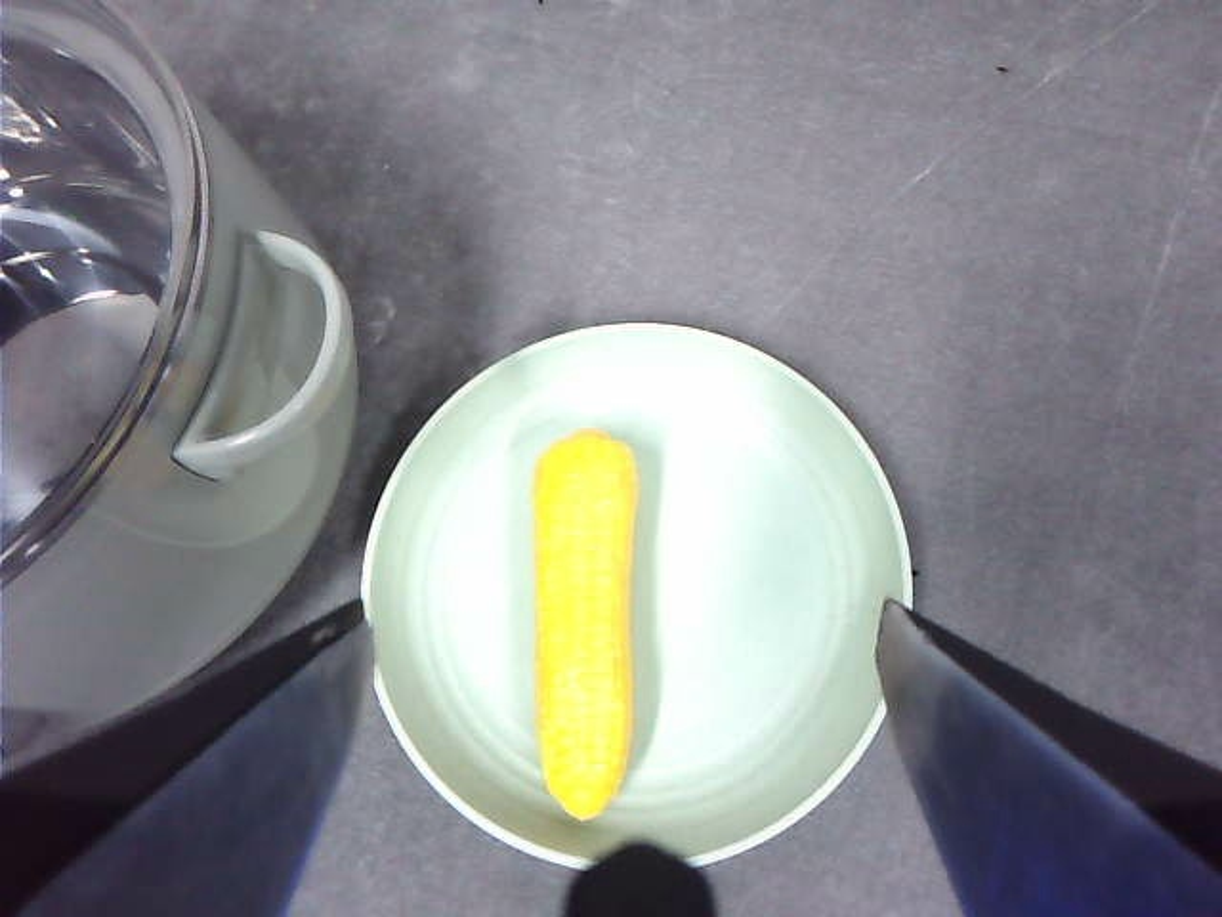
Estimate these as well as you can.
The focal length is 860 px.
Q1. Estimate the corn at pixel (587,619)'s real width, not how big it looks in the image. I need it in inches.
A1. 1.4in.

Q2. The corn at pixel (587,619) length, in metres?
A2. 0.136m.

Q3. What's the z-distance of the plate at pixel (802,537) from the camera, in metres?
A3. 0.339m.

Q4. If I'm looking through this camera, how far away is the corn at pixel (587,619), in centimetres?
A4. 29.9cm.

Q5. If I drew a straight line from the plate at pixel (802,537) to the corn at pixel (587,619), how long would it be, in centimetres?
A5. 9.5cm.

